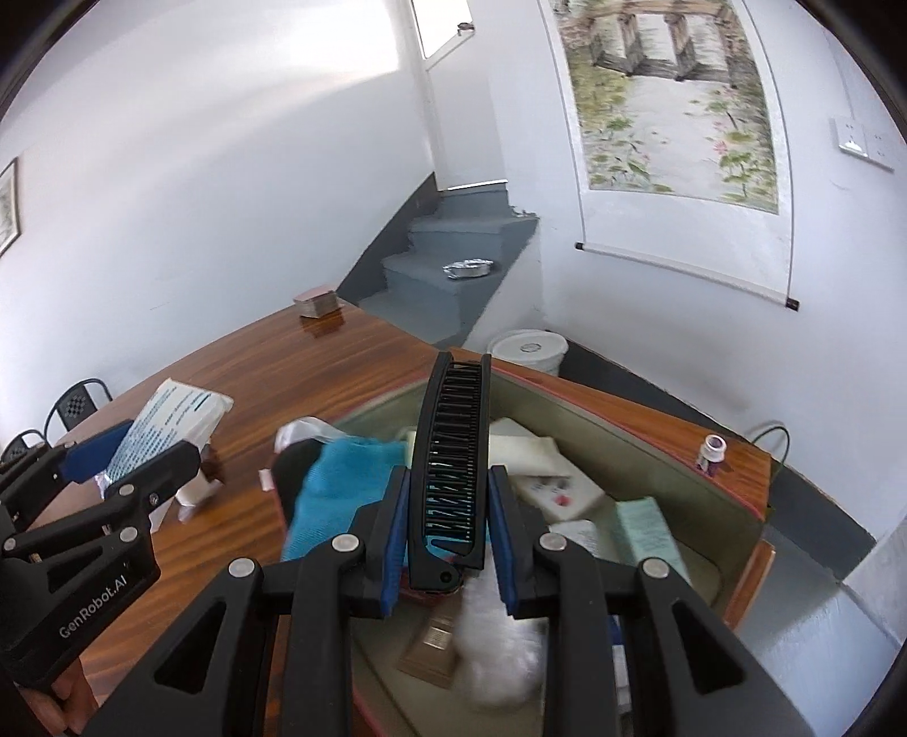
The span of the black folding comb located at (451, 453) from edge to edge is 0.026 metres.
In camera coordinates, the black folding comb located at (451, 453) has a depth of 0.123 metres.
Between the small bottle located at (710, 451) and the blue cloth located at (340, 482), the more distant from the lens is the small bottle.
